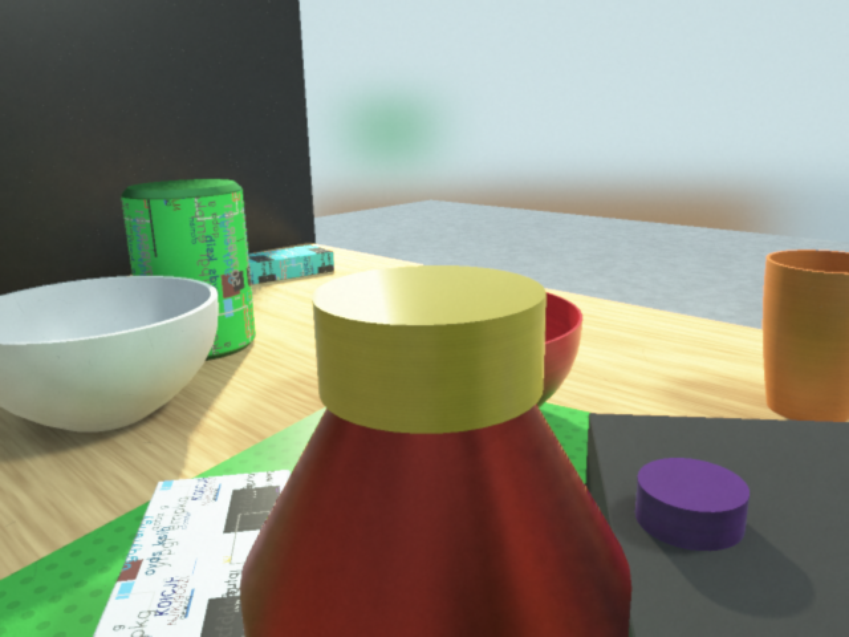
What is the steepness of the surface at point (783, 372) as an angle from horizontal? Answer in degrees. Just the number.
82
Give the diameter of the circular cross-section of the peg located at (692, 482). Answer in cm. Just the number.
2.8
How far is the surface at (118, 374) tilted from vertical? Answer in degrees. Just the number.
17
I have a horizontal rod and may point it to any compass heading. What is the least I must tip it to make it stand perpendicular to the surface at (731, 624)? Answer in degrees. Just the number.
90
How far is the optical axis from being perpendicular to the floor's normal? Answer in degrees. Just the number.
17
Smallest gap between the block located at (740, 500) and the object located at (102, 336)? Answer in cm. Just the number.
19.4
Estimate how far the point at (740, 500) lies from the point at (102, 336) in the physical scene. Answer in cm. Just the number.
26.0
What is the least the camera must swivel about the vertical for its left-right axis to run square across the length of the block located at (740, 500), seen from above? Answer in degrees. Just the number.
8
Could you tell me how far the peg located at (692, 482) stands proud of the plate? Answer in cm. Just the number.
1.1
